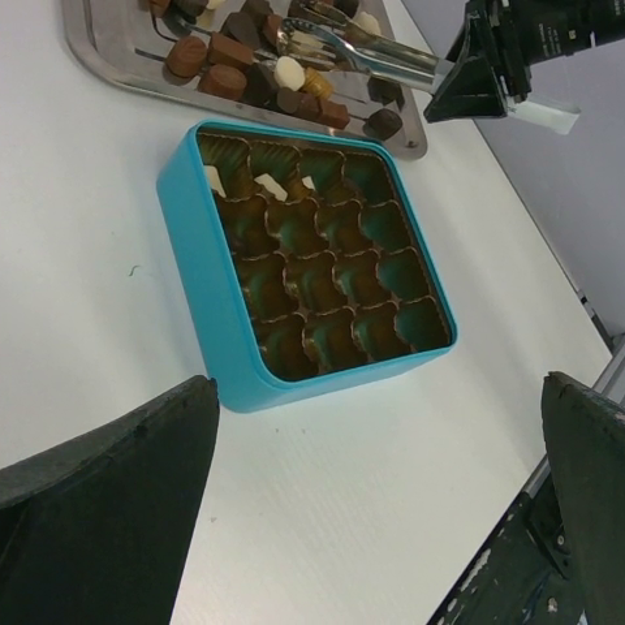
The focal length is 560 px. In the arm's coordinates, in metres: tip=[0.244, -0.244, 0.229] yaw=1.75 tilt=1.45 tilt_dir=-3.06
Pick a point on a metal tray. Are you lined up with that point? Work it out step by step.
Metal tray: pixel (121, 39)
Going straight down, the gripper lands at: (129, 514)
Error right in the picture ≈ -0.081 m
Error up in the picture ≈ 0.324 m
Picture right, in the arm's axes = (cos(yaw), sin(yaw)) = (cos(1.75), sin(1.75)) = (-0.178, 0.984)
Picture up, in the arm's axes = (-sin(yaw), cos(yaw)) = (-0.984, -0.178)
Move = error right × picture right + error up × picture up = -0.081 × (-0.178, 0.984) + 0.324 × (-0.984, -0.178) = (-0.304, -0.137) m
Target = tip + move = (0.244, -0.244) + (-0.304, -0.137) = (-0.060, -0.381) m
Distance to move = √((-0.304)² + (-0.137)²) = 0.333 m
Lined up (within 0.02 m)? 0.333 ≥ 0.02, so no
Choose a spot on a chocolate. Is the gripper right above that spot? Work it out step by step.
Chocolate: pixel (224, 81)
Going straight down, the gripper lands at: (129, 514)
Error right in the picture ≈ -0.006 m, after correcting for the viewing angle (in raw pixels, the point is right of the landing spot)
Error up in the picture ≈ 0.322 m
Picture right, in the arm's axes = (cos(yaw), sin(yaw)) = (cos(1.75), sin(1.75)) = (-0.178, 0.984)
Picture up, in the arm's axes = (-sin(yaw), cos(yaw)) = (-0.984, -0.178)
Move = error right × picture right + error up × picture up = -0.006 × (-0.178, 0.984) + 0.322 × (-0.984, -0.178) = (-0.316, -0.063) m
Target = tip + move = (0.244, -0.244) + (-0.316, -0.063) = (-0.072, -0.307) m
Distance to move = √((-0.316)² + (-0.063)²) = 0.322 m
Lined up (within 0.02 m)? 0.322 ≥ 0.02, so no
